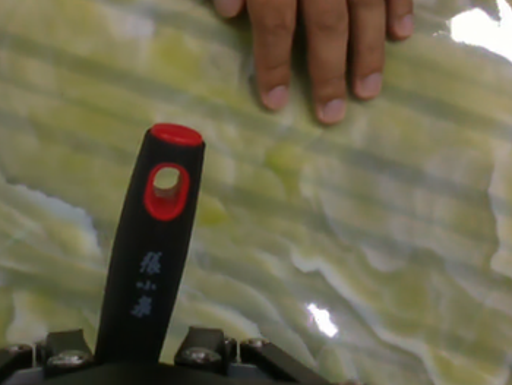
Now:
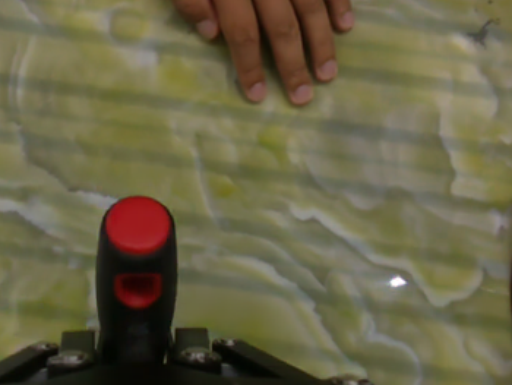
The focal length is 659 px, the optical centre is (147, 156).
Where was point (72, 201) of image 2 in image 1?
[8, 196]
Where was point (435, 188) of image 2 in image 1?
[471, 258]
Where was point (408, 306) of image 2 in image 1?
out of view
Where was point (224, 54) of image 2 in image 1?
[242, 41]
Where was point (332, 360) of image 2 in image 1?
out of view
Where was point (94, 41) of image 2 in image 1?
out of view
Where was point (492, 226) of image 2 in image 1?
out of view
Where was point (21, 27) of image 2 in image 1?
out of view
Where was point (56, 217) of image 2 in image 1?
out of view
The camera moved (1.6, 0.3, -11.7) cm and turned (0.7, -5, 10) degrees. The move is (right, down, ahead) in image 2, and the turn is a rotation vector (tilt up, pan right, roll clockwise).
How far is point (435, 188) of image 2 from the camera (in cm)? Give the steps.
In image 1: (471, 258)
Lens distortion: small
Corrected for the turn = (471, 258) rotated by (-0.7, 5, -10) degrees = (561, 206)
Disparity in x = 561 − 435 = 126 px
Pixels from centre = 561 − 147 = 414 px
Depth = (focal length × move right − pixels from centre × move ahead) / disparity = (659 × 1.6 − 414 × (-11.7)) / 126 = (1054.4 − (-4843.8)) / 126 = 5898.2 / 126 = 46.8 cm
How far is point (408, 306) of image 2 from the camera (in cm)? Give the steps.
In image 1: out of view, so can't triangulate
Depth by eye ≈ 46.8 cm
